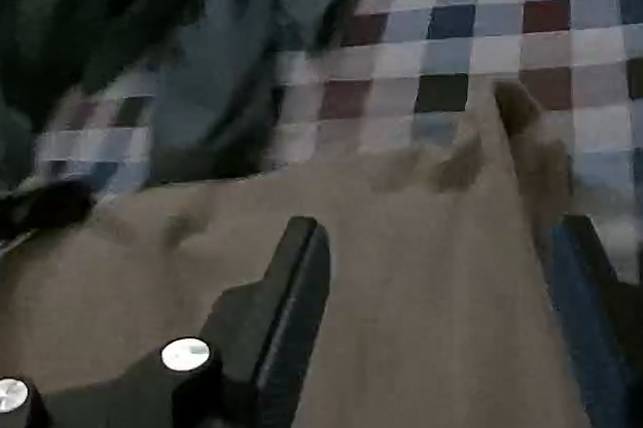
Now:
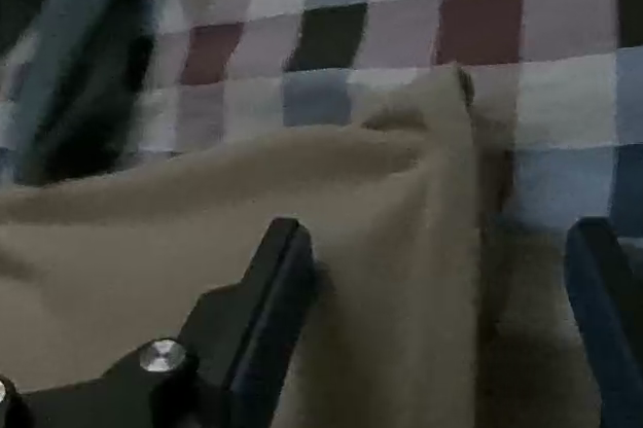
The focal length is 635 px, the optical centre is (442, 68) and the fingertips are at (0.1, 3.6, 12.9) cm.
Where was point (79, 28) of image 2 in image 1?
[243, 67]
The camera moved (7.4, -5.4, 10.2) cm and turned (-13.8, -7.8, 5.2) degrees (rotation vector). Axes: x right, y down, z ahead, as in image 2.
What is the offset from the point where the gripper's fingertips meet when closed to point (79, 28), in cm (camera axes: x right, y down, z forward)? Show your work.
In image 1: (243, 67)
Lens distortion: too large to triangulate
Depth ≈ 20.9 cm
Right of the camera ≈ -13.5 cm
Down from the camera ≈ -1.5 cm
From the fingertips = (right, down, depth) − fingertips = (-13.5, -1.5, 20.9) − (0.1, 3.6, 12.9) = (-13.6, -5.1, 8.0) cm
Between the fingers? no
